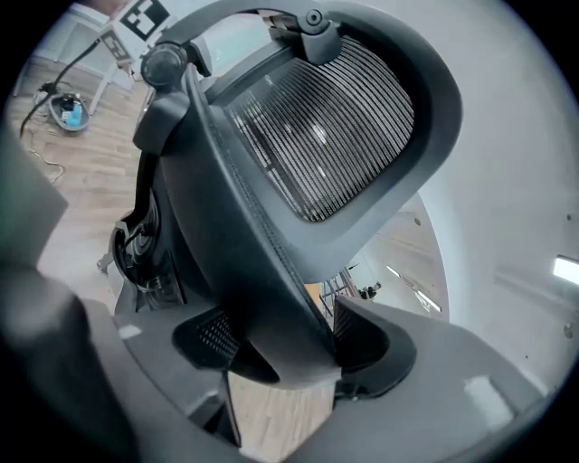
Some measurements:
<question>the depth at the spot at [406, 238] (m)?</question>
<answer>3.52</answer>
